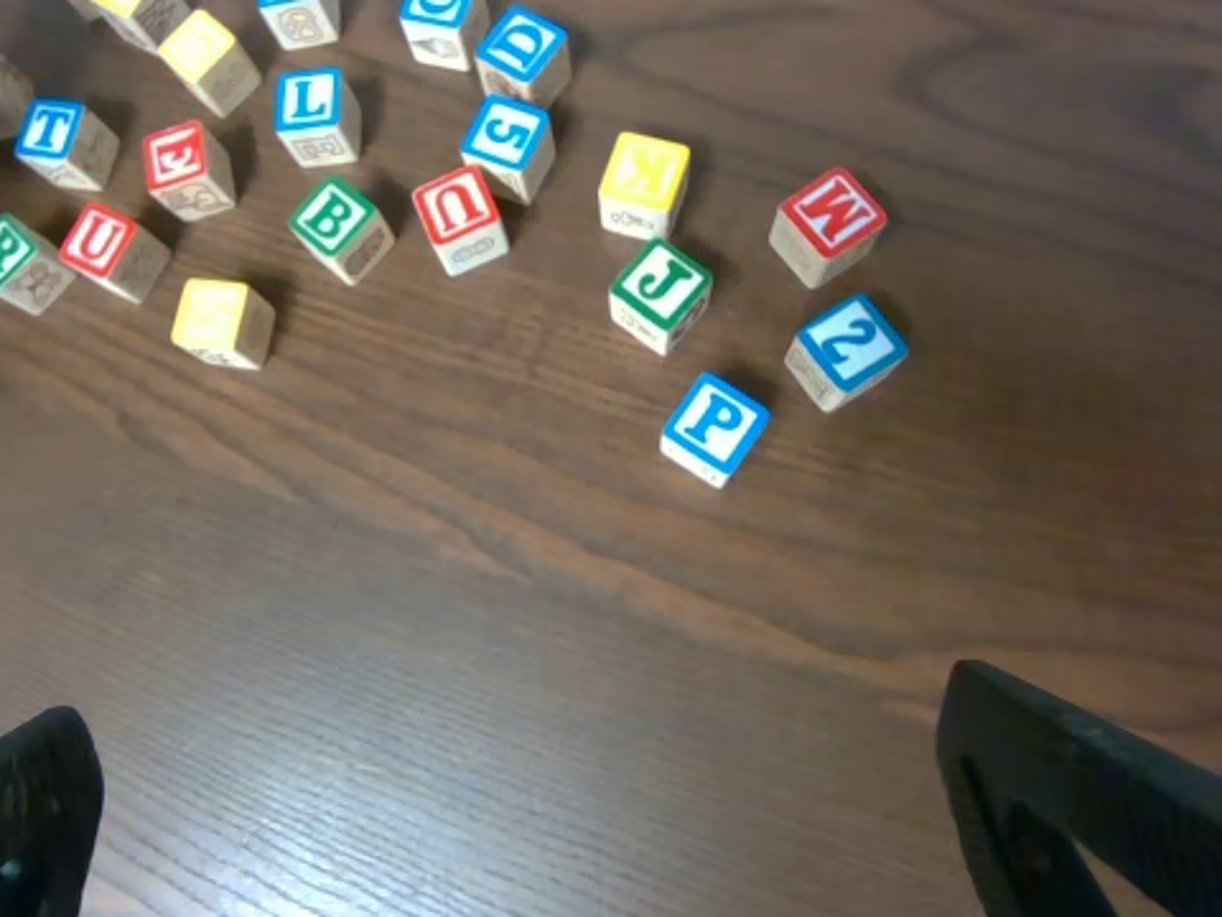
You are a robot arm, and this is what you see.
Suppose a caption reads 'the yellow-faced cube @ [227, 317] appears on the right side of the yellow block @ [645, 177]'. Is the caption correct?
no

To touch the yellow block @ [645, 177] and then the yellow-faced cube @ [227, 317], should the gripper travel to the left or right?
left

